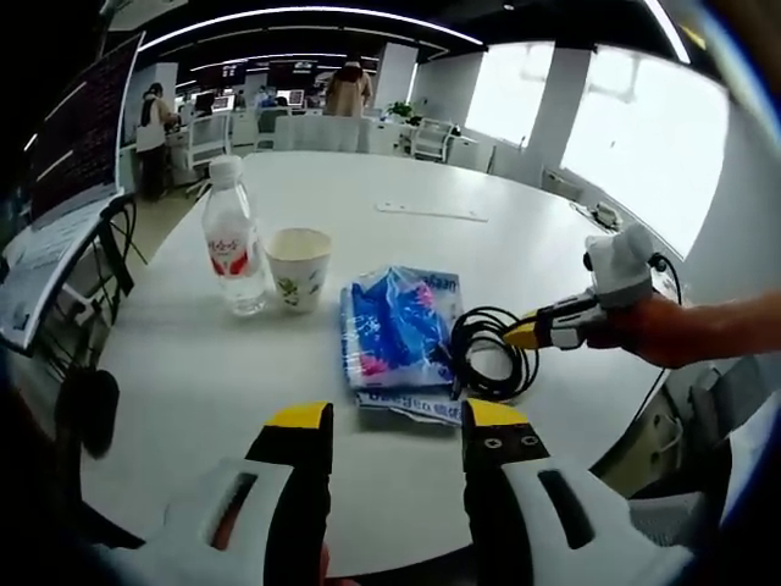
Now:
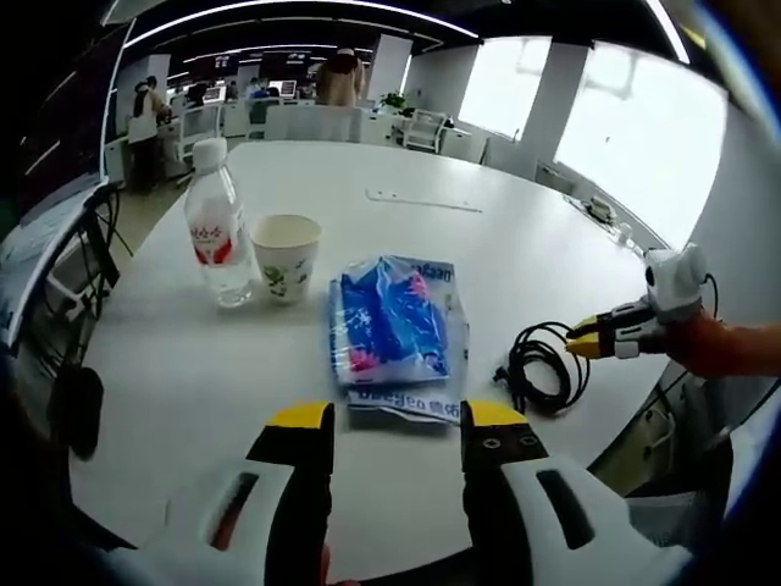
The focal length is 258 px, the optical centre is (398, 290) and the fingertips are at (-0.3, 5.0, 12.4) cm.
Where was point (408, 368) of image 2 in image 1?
[415, 373]
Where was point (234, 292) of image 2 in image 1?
[249, 301]
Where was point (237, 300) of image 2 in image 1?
[251, 309]
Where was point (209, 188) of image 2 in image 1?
[225, 203]
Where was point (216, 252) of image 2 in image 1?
[233, 263]
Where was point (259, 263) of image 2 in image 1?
[273, 274]
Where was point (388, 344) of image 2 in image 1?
[397, 351]
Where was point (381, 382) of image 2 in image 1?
[390, 386]
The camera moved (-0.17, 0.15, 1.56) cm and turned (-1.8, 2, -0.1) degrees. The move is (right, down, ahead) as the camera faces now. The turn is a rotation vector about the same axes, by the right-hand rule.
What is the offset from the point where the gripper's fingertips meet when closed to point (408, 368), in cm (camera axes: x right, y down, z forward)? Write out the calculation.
Same point in image 1: (415, 373)
Lens distortion: small
With the camera's turn undone = (415, 373) rotated by (1.8, -2, 0.1) degrees = (406, 364)
Parallax in y = 364 - 368 = -4 px, too small to triangulate
Estimated depth ≈ 20.2 cm
Right of the camera ≈ 0.8 cm
Down from the camera ≈ 6.3 cm
Offset = (right, down, depth) - fingertips = (0.8, 6.3, 20.2) - (-0.3, 5.0, 12.4) = (1.1, 1.3, 7.8) cm
Between the fingers? no
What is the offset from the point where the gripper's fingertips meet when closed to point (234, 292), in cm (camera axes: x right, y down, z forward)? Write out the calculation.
Same point in image 1: (249, 301)
Lens distortion: too large to triangulate
Estimated depth ≈ 23.2 cm
Right of the camera ≈ -17.2 cm
Down from the camera ≈ 0.2 cm
Offset = (right, down, depth) - fingertips = (-17.2, 0.2, 23.2) - (-0.3, 5.0, 12.4) = (-16.9, -4.8, 10.8) cm
Between the fingers? no
